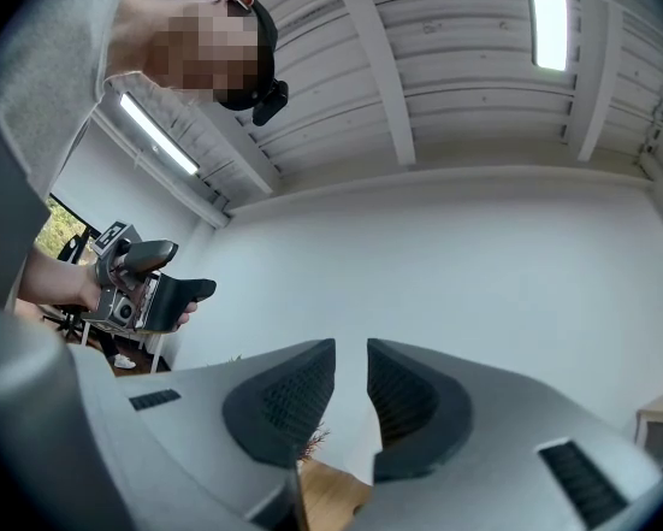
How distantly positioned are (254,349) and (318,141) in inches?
84.78

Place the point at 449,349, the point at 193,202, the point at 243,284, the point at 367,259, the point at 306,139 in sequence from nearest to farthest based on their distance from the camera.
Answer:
the point at 449,349, the point at 367,259, the point at 306,139, the point at 243,284, the point at 193,202

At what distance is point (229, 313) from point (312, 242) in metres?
1.326

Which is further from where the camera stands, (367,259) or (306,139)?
(306,139)

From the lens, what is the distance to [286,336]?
4.879 ft

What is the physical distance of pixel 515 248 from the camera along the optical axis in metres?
0.841

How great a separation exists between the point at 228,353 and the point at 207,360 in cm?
48.1

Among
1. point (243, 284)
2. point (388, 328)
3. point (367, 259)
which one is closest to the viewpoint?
point (388, 328)

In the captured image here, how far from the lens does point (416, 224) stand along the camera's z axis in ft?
4.185

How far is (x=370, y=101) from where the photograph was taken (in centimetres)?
112.9

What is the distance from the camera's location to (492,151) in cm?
98.3

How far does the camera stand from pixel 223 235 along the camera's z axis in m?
2.993

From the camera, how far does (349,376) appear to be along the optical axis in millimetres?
1104

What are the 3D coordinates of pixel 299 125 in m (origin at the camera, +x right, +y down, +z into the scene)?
(-0.346, -1.370, 1.500)

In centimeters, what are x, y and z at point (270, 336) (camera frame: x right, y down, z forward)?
(-55.8, 64.6, 158.2)

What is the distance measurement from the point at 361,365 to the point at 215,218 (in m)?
3.223

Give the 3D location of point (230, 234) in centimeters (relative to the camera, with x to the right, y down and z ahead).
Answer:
(-170.2, -50.0, 284.0)

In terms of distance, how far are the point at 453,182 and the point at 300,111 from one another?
4.994ft

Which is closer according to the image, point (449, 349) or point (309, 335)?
point (449, 349)

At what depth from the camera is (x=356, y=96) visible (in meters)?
1.120

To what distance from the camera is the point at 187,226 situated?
3.110 meters

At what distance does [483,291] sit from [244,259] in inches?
97.41
